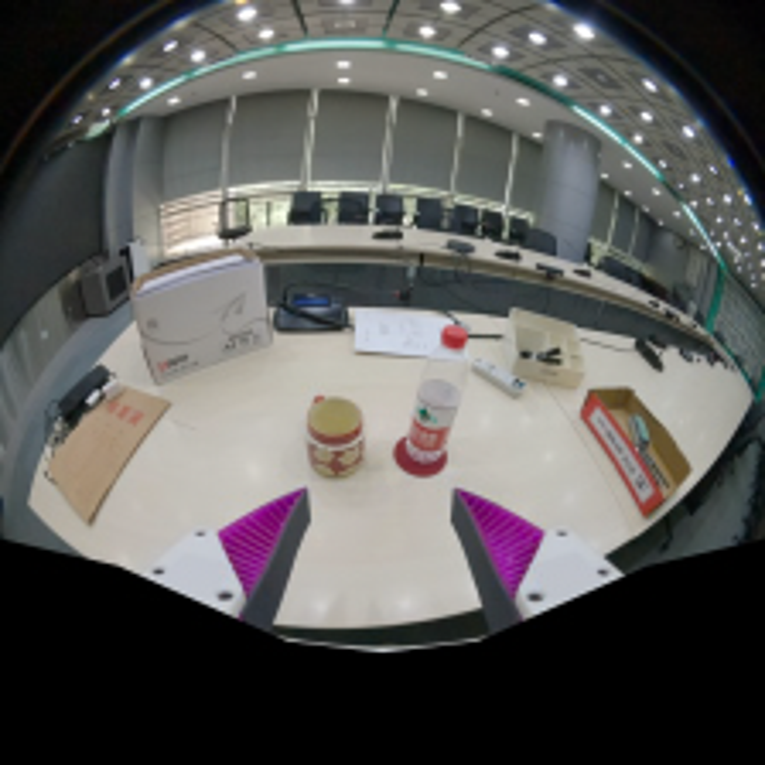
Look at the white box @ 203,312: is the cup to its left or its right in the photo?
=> Right
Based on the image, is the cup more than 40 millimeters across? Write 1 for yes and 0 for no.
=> 1
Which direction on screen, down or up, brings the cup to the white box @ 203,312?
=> Up
